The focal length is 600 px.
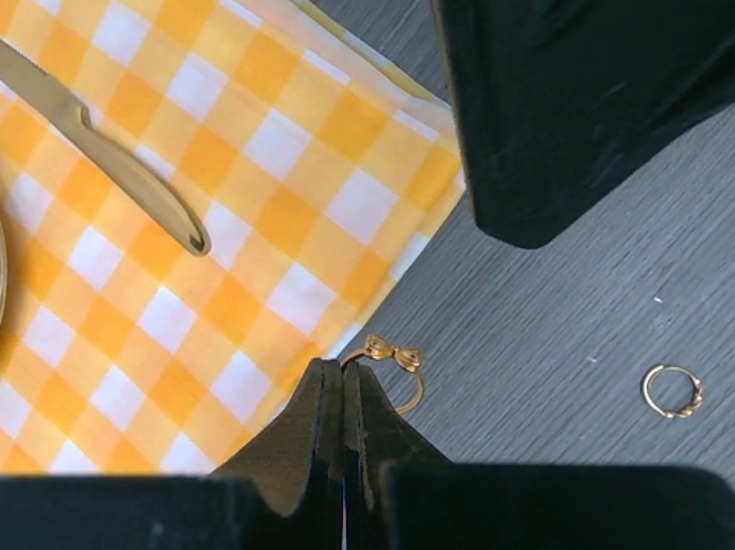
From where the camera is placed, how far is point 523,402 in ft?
0.823

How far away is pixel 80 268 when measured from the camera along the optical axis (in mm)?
304

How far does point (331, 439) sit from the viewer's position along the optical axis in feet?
0.304

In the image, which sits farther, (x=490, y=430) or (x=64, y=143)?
(x=64, y=143)

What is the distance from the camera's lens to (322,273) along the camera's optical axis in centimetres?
26.6

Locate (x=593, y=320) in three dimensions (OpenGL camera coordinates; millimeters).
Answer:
(92, -19, -245)

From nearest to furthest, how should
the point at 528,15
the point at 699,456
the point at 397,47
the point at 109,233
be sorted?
the point at 528,15, the point at 699,456, the point at 397,47, the point at 109,233

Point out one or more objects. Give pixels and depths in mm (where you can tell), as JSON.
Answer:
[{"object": "gold knife", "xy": [81, 131], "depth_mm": 305}, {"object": "bow", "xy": [392, 355]}]

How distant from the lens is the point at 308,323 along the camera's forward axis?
26.8cm

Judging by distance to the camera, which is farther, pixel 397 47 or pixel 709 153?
pixel 397 47

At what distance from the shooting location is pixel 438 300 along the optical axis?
261mm

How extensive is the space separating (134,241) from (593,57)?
26.7cm

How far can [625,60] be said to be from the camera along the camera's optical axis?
0.072 m

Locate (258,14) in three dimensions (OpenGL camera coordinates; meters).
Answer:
(-0.051, 0.121, -0.280)

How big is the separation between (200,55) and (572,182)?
247 millimetres

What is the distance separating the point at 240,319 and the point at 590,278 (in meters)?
0.155

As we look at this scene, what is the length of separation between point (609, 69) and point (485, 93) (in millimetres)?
15

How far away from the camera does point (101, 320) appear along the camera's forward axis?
0.300 meters
